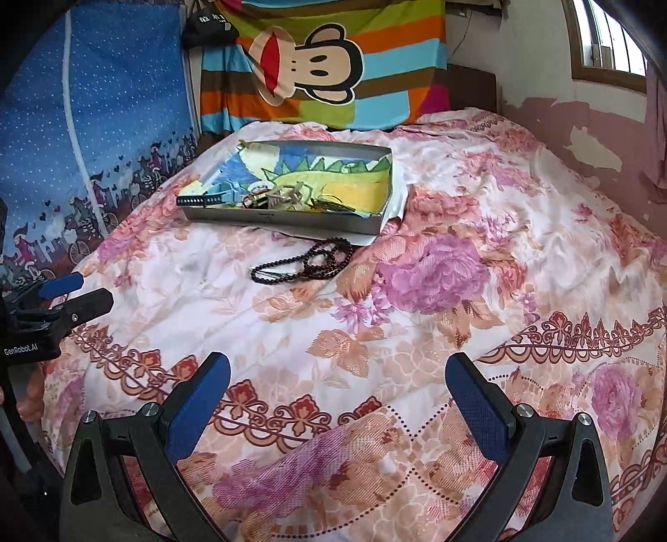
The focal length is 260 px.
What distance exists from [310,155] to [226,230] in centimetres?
26.1

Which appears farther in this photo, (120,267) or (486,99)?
(486,99)

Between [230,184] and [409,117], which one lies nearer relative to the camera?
[230,184]

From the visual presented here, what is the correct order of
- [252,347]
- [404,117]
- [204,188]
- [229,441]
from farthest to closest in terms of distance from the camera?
[404,117]
[204,188]
[252,347]
[229,441]

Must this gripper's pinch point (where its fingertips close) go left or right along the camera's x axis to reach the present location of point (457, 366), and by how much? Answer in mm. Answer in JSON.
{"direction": "right", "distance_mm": 50}

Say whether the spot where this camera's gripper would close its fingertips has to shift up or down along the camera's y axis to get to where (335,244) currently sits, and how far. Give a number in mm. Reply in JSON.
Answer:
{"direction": "up", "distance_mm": 88}

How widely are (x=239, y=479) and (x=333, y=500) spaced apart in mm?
62

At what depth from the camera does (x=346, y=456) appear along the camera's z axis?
0.122m

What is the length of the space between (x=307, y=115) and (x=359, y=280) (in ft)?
3.990

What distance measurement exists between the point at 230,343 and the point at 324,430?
0.335ft

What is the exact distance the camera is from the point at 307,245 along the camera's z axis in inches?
13.90

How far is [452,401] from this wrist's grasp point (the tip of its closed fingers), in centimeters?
8.9

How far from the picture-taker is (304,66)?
1139mm

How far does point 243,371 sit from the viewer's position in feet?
0.600

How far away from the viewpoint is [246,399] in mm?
174

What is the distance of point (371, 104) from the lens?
112.9 centimetres

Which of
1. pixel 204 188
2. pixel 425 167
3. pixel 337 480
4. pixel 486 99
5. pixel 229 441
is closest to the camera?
pixel 337 480

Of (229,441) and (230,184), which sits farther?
(230,184)

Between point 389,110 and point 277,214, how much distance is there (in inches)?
45.13

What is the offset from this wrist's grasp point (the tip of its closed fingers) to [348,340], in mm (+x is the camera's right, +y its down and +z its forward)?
(11, 15, 94)

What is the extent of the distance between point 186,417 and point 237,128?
1.520 metres

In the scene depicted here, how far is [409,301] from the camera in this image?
256mm

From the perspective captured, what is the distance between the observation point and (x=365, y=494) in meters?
0.105

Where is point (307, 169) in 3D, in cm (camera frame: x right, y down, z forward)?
(-5.5, -22.5, 47.7)

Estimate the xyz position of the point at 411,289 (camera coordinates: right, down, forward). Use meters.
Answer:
(0.082, 0.009, 0.266)

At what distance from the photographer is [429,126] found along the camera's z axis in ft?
3.680

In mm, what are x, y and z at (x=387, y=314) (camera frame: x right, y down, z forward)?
(52, 32, 247)
